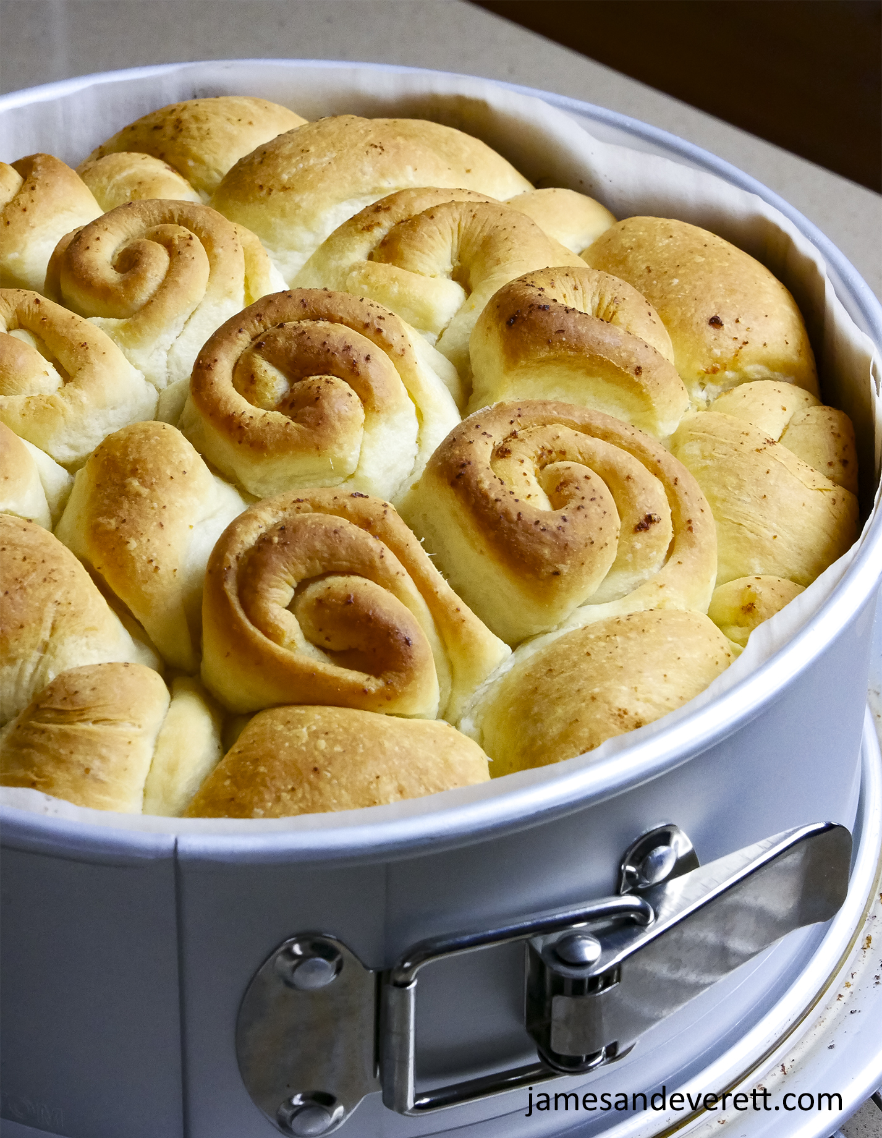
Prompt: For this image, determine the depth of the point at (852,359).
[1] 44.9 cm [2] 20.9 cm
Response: [1] 44.9 cm

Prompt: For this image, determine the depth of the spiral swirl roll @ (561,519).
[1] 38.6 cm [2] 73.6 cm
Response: [1] 38.6 cm

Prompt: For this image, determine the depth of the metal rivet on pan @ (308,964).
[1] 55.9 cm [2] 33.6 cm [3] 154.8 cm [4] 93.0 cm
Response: [2] 33.6 cm

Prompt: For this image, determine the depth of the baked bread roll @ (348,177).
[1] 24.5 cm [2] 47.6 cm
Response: [2] 47.6 cm

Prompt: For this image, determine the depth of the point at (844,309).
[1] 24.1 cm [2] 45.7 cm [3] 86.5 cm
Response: [2] 45.7 cm

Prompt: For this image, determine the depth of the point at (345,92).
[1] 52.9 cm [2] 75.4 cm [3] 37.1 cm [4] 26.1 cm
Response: [1] 52.9 cm

